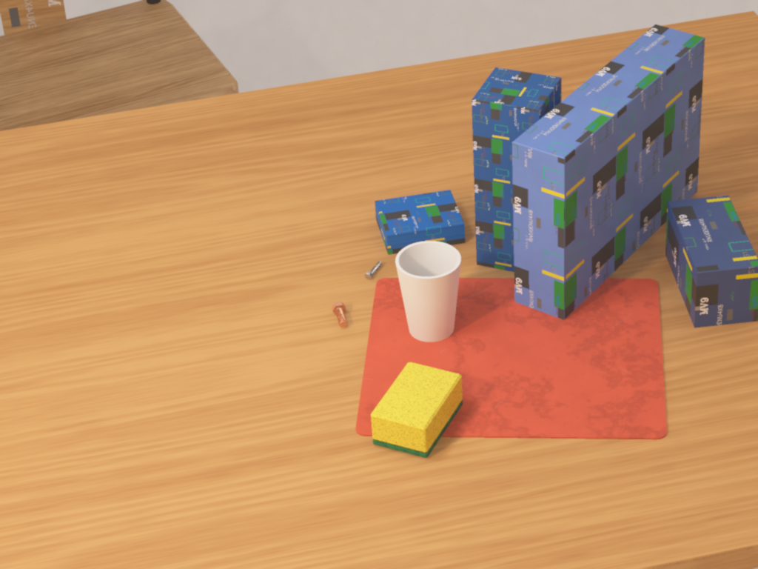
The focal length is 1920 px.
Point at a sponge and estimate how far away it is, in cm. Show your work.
Pixel: (417, 410)
Opposite edges: (390, 448), (442, 370)
Span in the image = √((442 - 390)² + (448 - 370)²) = 94 px
Actual span ≈ 9.3 cm
Depth = focal length · actual span / span in the image = 1920 · 9.3 / 94 = 190.0 cm
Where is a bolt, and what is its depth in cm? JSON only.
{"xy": [340, 313], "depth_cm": 197.9}
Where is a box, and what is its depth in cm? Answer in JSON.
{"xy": [712, 261], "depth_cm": 191.6}
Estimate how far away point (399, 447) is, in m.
1.80
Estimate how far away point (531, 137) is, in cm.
188.3
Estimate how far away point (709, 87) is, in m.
2.33
